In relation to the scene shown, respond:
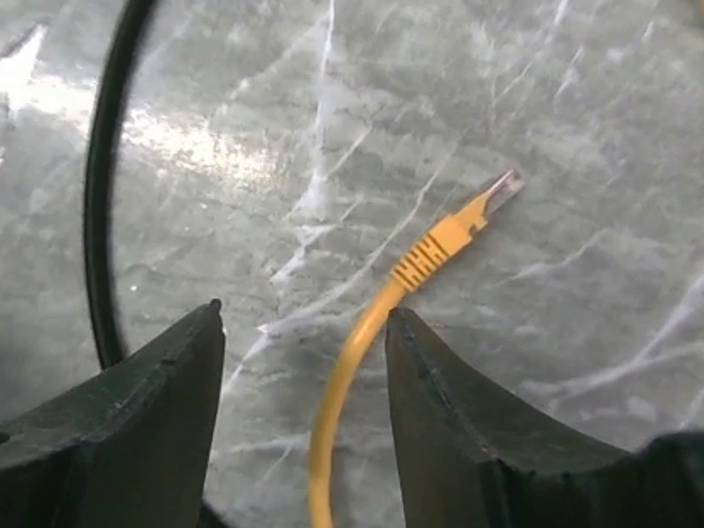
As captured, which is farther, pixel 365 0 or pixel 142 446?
pixel 365 0

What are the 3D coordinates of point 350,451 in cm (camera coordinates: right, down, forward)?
(-0.1, 5.4, 19.2)

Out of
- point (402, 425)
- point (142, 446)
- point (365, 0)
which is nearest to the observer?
point (142, 446)

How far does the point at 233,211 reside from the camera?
189mm

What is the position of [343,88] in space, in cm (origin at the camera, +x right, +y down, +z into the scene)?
(-0.3, -5.0, 18.7)

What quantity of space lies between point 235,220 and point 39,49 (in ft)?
0.248

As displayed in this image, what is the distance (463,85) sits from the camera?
18.7 cm

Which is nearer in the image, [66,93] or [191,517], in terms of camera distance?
[191,517]

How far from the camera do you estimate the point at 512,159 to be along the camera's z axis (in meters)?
0.188

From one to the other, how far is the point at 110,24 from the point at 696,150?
0.557 feet

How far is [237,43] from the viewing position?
186 mm

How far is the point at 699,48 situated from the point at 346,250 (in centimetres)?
11.4

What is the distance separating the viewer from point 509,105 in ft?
0.614

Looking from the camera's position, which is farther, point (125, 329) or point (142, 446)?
point (125, 329)

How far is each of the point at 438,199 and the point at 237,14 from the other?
78 millimetres

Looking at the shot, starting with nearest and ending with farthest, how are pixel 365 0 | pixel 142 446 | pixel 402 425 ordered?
pixel 142 446
pixel 402 425
pixel 365 0

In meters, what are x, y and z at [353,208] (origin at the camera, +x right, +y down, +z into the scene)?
(0.000, -0.016, 0.189)

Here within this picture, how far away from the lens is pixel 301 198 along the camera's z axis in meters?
0.188

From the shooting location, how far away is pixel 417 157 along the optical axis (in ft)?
0.616

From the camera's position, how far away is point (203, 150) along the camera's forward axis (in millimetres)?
188

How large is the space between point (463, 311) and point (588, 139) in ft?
0.196

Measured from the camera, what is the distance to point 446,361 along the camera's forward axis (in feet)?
0.354

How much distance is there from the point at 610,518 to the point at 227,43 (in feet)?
0.568
